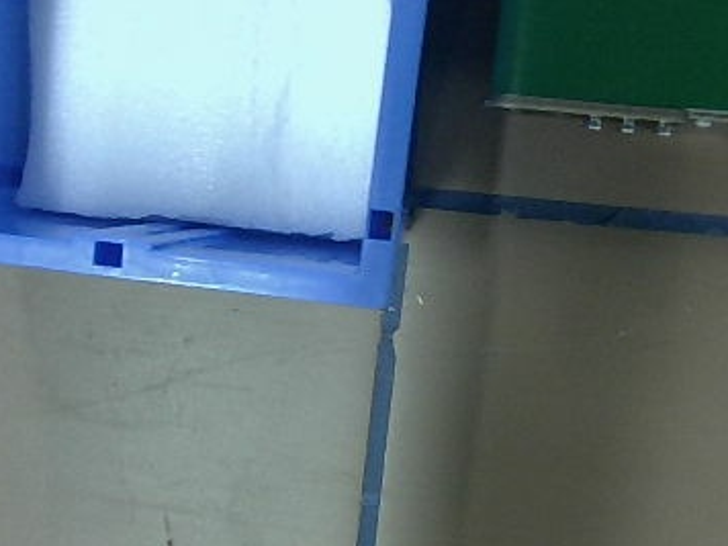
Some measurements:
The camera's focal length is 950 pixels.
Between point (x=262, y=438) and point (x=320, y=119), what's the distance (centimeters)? 16cm
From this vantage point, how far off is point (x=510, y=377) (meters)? 0.47m
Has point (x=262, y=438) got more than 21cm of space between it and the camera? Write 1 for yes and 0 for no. 1
